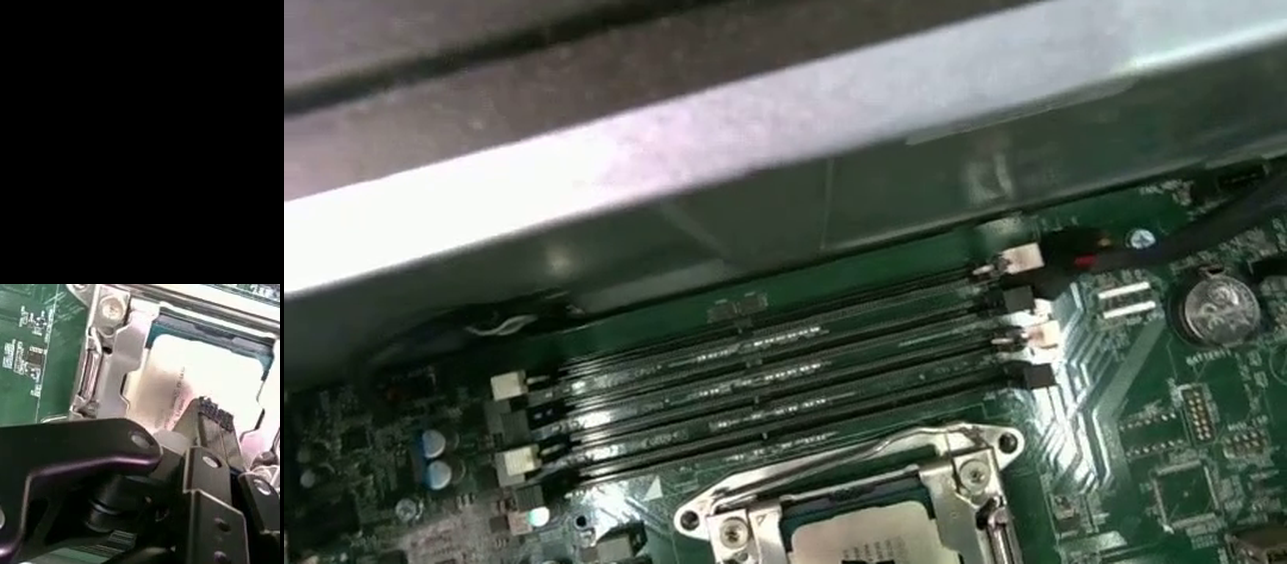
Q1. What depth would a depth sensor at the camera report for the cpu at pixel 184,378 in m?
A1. Roughly 0.162 metres.

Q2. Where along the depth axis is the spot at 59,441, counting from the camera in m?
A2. Roughly 0.101 metres.

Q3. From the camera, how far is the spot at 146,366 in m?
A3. Roughly 0.161 metres.

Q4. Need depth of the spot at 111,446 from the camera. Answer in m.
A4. Roughly 0.108 metres.

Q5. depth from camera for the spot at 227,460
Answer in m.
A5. Roughly 0.134 metres.

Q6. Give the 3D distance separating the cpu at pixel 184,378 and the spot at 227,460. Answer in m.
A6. Roughly 0.039 metres.

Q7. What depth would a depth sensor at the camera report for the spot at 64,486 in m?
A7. Roughly 0.097 metres.

